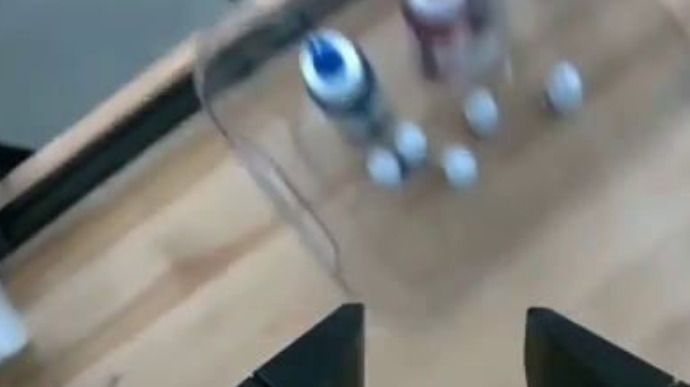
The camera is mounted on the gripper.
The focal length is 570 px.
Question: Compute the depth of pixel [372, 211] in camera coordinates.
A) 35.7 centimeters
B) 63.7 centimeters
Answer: A

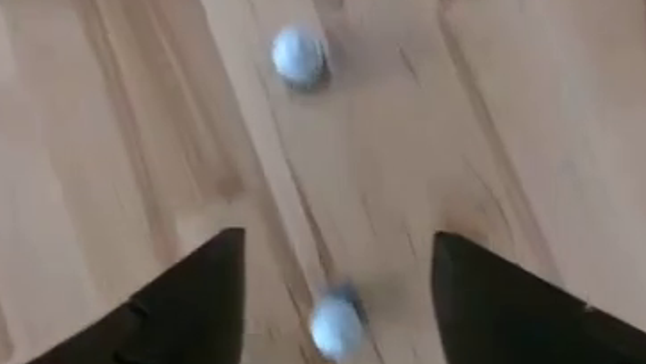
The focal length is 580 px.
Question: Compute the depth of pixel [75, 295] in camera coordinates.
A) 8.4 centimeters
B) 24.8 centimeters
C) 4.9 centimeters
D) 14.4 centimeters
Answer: B

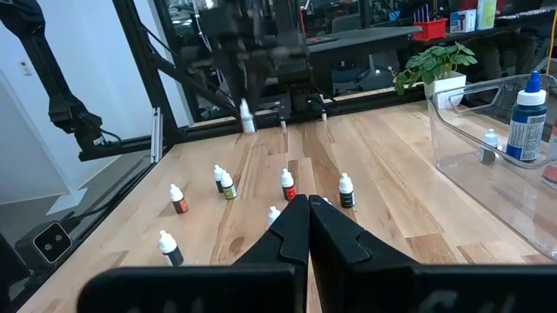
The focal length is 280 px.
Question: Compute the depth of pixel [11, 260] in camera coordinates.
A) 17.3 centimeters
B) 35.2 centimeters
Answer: B

